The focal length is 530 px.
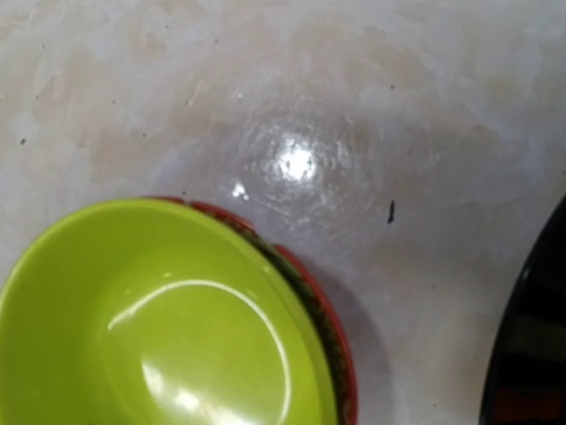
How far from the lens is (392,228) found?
0.20 m

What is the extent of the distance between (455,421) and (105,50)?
0.21 metres

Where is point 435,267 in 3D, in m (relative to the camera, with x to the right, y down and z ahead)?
(0.055, 0.020, 0.190)

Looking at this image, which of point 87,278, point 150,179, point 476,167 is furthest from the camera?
point 150,179

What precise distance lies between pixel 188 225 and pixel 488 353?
0.12 m

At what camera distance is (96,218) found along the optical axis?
14.5 cm

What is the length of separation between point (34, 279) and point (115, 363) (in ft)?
0.16

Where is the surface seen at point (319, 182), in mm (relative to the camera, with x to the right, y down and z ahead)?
(14, -11, 201)

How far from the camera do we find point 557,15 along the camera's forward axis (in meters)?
0.19

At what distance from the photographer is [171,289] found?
0.18m

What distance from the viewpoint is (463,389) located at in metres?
0.18

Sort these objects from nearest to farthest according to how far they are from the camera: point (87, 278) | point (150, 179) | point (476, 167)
1. point (87, 278)
2. point (476, 167)
3. point (150, 179)

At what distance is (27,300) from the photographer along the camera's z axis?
0.16 m

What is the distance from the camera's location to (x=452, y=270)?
18.9 cm

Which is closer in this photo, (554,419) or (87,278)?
(554,419)

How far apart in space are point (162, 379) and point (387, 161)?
11.4 cm

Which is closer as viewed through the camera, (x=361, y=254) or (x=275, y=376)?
(x=275, y=376)

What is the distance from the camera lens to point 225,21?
0.21 metres

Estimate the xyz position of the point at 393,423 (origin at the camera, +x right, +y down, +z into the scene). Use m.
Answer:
(0.041, 0.077, 0.188)

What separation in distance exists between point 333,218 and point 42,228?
0.13 meters

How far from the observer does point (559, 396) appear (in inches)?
5.80

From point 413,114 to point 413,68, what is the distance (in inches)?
0.72

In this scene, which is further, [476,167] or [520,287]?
[476,167]
